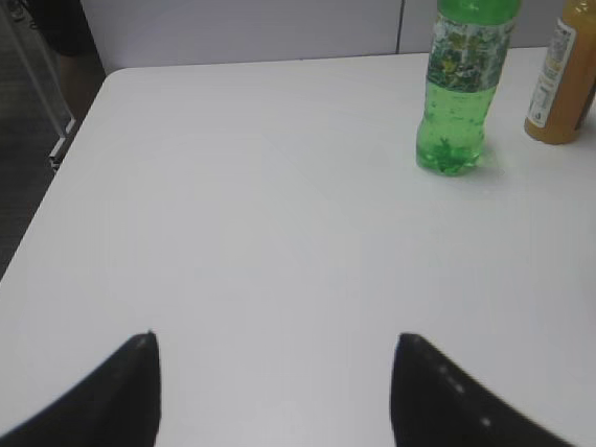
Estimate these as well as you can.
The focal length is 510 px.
(1) You're trying to reach the bottle at (474,28). Move left or right?
Solution: From what I can see, right.
(2) In the wrist-mounted camera's frame, is an up or a down shift needed to point at the bottle at (474,28)?
Solution: Up, in the image.
(3) How far must the jaws travel forward to reach the level of the bottle at (474,28)? (Unit: cm) Round it.
Solution: 29 cm forward.
